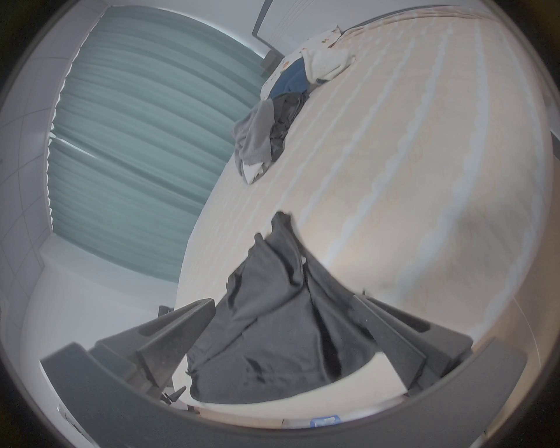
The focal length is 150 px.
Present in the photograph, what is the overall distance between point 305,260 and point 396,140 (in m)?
0.187

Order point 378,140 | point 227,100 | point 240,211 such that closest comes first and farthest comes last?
point 378,140
point 240,211
point 227,100

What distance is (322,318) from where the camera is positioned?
13.2 cm

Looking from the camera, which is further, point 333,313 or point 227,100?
point 227,100

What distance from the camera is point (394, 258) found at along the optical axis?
0.358 ft

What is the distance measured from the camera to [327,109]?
0.896 feet

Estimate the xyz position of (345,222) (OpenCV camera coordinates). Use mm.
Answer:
(75, -1, 163)

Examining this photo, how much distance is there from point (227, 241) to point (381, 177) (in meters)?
0.423

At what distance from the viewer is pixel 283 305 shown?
0.574 ft

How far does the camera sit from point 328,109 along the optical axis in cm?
26.9

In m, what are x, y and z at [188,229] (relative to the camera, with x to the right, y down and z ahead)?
(-1.142, 0.070, 1.730)

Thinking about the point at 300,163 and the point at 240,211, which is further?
the point at 240,211

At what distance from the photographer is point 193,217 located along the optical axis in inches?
65.32

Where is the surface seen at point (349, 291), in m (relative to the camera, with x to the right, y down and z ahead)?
(0.067, 0.065, 0.130)

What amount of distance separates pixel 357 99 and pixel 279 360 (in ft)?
1.377

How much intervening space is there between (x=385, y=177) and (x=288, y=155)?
245 millimetres

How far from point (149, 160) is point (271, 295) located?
172.3cm

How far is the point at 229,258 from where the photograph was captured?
39.1 cm

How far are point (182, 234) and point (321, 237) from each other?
202.8 centimetres

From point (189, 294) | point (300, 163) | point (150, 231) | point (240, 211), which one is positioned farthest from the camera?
point (150, 231)

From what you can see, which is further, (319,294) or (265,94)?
(265,94)

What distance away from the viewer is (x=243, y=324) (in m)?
0.225

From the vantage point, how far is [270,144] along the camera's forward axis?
35.7 cm
